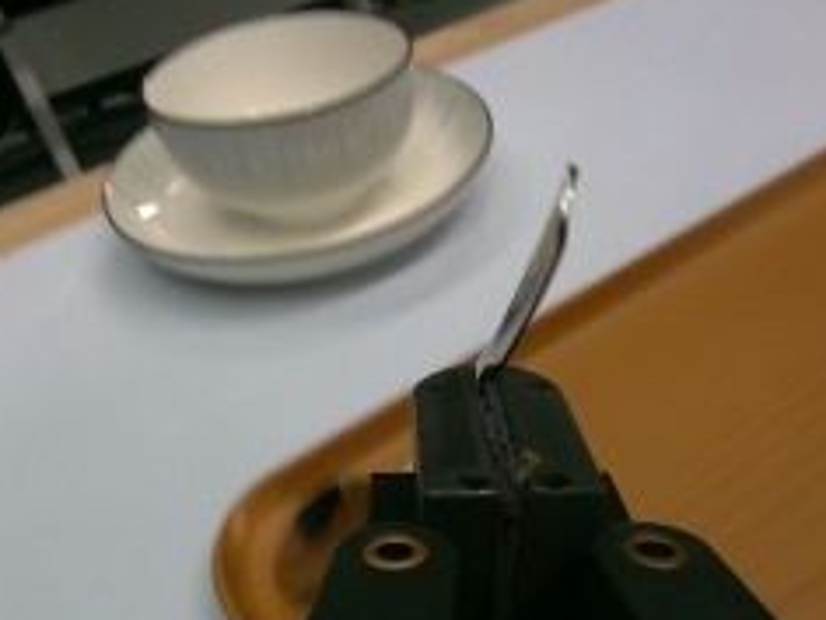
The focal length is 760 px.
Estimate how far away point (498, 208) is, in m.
0.35
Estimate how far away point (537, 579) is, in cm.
8.3
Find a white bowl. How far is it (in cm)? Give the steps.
Position in the image: (257, 127)
Opposite edges: (152, 117), (411, 117)
Size in pixels = 411 - 152 = 259 px
Actual size ≈ 10.3 cm
Depth = focal length × actual size / size in pixels = 760 × 10.3 / 259 = 30.2 cm
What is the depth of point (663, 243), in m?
0.29
